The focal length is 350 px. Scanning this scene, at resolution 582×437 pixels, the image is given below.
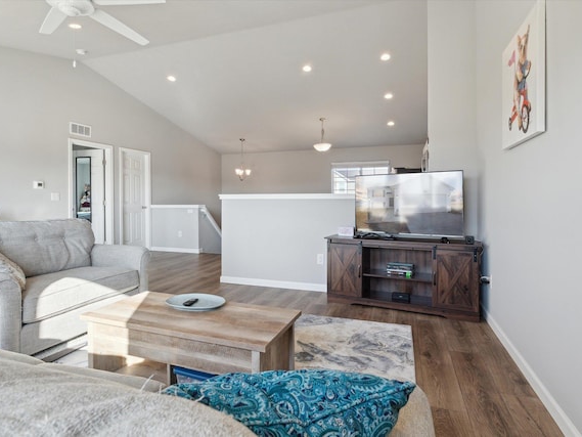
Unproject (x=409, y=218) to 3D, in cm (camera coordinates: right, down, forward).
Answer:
(119, 0, 362)

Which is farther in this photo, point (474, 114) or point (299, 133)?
point (299, 133)

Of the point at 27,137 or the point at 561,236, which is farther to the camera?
the point at 27,137

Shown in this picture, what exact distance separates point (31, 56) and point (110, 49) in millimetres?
1126

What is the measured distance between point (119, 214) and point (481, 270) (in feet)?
20.5

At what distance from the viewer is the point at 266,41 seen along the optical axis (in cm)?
532

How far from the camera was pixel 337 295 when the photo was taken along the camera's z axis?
374 cm

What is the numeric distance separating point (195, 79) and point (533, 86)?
18.7 feet

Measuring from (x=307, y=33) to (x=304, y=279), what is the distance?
347cm

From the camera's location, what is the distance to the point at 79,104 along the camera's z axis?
5.94 meters

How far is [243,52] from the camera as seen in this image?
5.63 meters

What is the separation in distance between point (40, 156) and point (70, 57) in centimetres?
168

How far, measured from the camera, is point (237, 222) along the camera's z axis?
465cm

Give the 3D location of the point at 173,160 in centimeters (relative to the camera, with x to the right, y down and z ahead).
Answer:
(-285, -141, 847)

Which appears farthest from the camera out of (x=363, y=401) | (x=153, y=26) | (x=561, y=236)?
(x=153, y=26)

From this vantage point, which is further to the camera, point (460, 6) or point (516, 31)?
point (460, 6)

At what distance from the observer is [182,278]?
4796 millimetres

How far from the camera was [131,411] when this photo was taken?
37 cm

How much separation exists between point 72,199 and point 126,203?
4.18 feet

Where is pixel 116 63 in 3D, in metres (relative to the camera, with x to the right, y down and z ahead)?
(-3.03, -2.67, 6.04)

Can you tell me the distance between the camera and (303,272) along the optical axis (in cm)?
434

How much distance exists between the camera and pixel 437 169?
12.6 ft

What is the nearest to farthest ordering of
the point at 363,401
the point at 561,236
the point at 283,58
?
the point at 363,401 → the point at 561,236 → the point at 283,58
